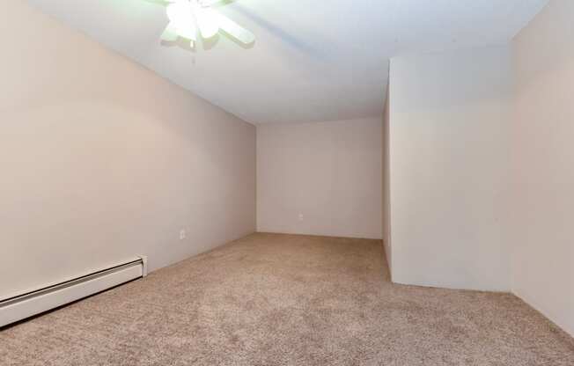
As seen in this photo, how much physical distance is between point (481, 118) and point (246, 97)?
274cm

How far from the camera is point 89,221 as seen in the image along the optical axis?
201 centimetres

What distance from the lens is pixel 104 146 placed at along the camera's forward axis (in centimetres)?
211

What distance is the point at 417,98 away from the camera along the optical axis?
7.46ft

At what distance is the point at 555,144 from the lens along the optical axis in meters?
1.59

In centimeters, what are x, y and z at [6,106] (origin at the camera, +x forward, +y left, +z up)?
(154, 186, 51)

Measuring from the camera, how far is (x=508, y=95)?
207cm

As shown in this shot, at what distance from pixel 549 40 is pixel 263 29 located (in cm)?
208

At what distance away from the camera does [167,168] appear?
9.17 ft

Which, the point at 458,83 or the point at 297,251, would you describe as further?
the point at 297,251

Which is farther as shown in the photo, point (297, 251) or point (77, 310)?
point (297, 251)

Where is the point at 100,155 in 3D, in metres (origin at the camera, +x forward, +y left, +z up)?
(2.09, 1.68, 0.25)

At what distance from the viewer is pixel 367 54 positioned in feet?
7.41

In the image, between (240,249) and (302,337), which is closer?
(302,337)

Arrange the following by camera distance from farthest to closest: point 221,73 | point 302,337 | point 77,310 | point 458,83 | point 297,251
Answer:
point 297,251 > point 221,73 > point 458,83 > point 77,310 > point 302,337

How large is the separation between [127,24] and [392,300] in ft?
10.2

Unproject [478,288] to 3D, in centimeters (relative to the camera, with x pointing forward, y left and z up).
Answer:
(212, -176, -96)

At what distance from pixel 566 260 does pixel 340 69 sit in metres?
2.40

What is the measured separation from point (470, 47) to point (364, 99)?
4.68ft

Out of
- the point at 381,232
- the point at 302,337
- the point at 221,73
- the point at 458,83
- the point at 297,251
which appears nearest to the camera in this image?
the point at 302,337

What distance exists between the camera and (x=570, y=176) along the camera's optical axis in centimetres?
147

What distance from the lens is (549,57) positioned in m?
1.65

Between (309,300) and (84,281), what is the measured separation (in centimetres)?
188
